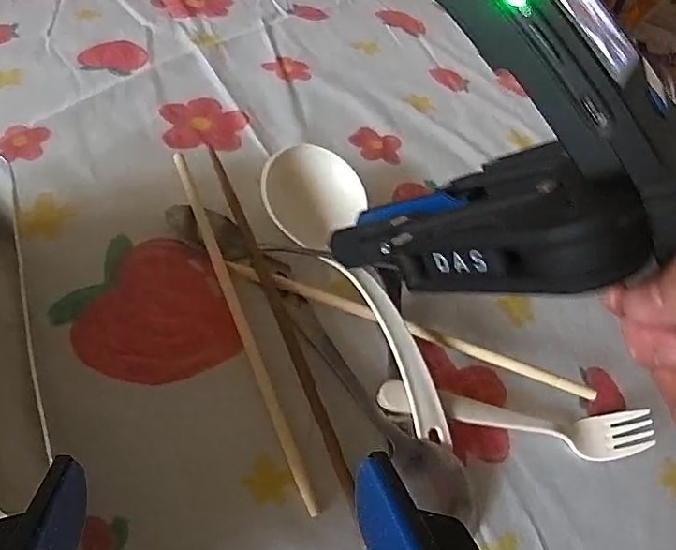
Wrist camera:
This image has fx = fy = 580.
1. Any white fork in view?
Yes
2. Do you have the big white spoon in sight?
Yes
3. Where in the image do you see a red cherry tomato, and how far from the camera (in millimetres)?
Not in this picture
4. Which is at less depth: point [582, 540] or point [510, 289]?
Point [510, 289]
